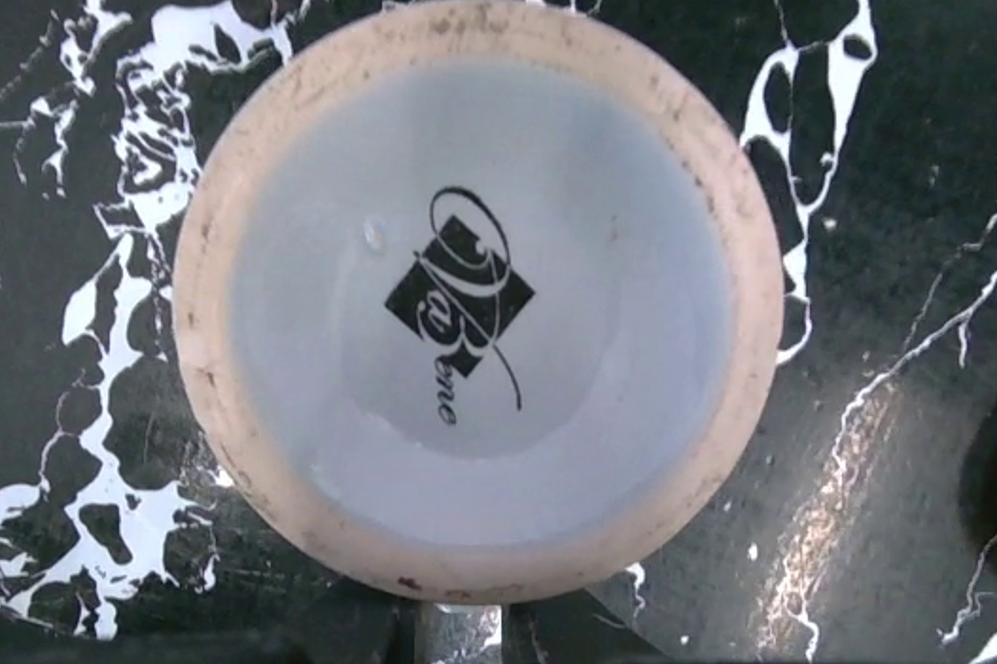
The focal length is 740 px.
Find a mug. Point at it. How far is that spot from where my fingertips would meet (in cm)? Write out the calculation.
Where the fingertips would meet: pixel (473, 528), depth ~ 14.9 cm
Mug: pixel (477, 273), depth ~ 8.3 cm
Ahead = object depth - fingertip depth = 8.3 - 14.9 = -6.6 cm
Right of the fingertips ~ 0.1 cm
Down from the fingertips ~ -3.7 cm
Total distance = sqrt(ahead**2 + right**2 + down**2) = sqrt((-6.6)**2 + 0.1**2 + (-3.7)**2) = 7.6 cm
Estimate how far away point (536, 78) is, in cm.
7.1
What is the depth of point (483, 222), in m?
0.080
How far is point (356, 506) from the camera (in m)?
0.085
